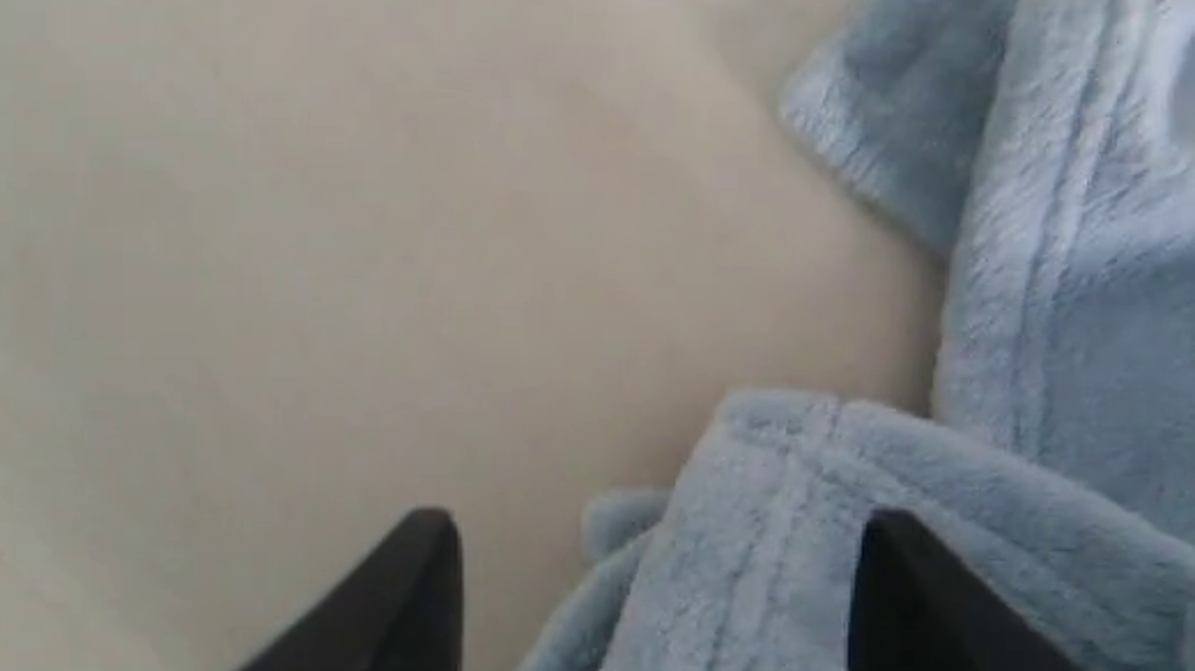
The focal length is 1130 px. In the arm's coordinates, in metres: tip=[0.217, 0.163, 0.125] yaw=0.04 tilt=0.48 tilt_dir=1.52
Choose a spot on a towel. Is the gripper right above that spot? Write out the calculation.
Towel: pixel (1159, 247)
Spot straight below the gripper: (627, 510)
Offset right in the image: about 0.110 m
Offset up in the image: about 0.058 m
Image right, in the arm's axes = (cos(yaw), sin(yaw)) = (cos(0.04), sin(0.04)) = (0.999, 0.040)
Image up, in the arm's axes = (-sin(yaw), cos(yaw)) = (-0.040, 0.999)
Move = offset right * image right + offset up * image up = 0.110 * (0.999, 0.040) + 0.058 * (-0.040, 0.999) = (0.108, 0.062) m
Goal = tip + move = (0.217, 0.163) + (0.108, 0.062) = (0.325, 0.225) m
Distance to move = sqrt(0.108^2 + 0.062^2) = 0.125 m
Lined up (within 0.02 m)? 0.125 >= 0.02, so no
